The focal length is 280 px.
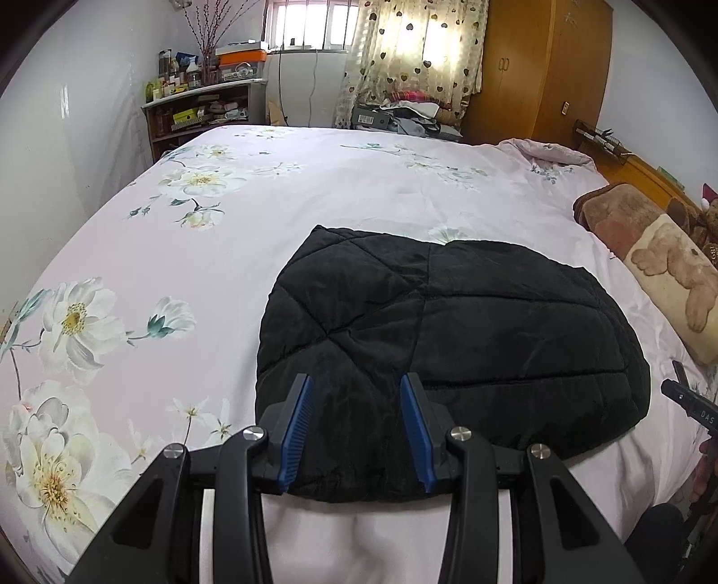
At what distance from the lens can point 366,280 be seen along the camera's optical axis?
22.2 centimetres

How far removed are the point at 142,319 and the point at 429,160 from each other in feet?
2.922

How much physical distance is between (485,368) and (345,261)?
14.4cm

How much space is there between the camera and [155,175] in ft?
1.562

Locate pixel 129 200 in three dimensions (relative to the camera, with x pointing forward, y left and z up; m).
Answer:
(0.394, 0.460, 0.223)

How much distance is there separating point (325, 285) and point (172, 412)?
188 millimetres

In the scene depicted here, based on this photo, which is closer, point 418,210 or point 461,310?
point 461,310

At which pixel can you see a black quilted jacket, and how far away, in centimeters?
[449,333], 21.2 centimeters

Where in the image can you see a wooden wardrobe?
(539, 68)

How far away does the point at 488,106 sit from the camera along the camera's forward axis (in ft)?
4.298

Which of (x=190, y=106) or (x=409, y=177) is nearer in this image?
(x=409, y=177)

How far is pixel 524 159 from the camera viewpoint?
40.68 inches

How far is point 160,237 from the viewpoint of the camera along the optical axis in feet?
1.130

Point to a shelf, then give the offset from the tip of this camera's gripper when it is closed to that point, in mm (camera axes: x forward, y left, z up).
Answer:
(198,108), offset (1012, 945, 1253)

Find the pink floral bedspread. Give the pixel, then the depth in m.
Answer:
(314, 198), 0.490 m

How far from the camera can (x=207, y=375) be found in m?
0.237

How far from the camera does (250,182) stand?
0.509 metres

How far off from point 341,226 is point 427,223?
17.2cm

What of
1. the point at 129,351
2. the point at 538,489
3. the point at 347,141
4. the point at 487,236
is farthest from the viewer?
the point at 347,141

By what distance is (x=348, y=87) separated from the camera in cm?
136.1

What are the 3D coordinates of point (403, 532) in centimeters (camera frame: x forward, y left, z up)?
(17.2, -4.1, -18.5)
